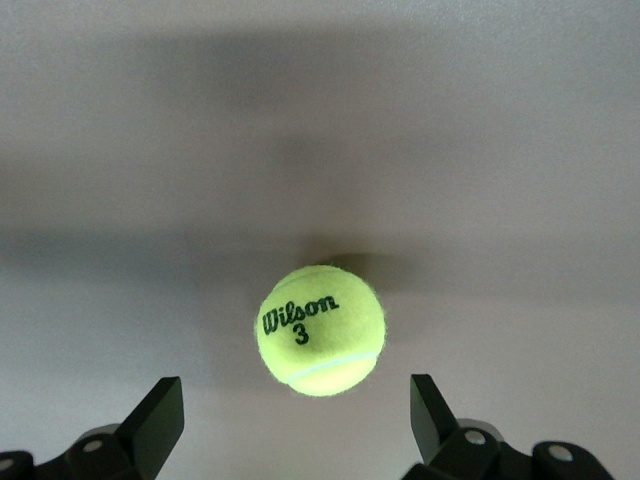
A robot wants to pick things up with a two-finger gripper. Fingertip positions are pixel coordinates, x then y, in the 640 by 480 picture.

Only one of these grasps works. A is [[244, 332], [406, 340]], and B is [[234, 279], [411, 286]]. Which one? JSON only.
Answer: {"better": "A", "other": "slips"}

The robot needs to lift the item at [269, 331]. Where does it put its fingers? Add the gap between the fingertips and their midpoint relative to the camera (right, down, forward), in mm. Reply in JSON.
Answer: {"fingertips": [[249, 317], [396, 328]], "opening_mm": 79, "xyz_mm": [-1, 43, 207]}

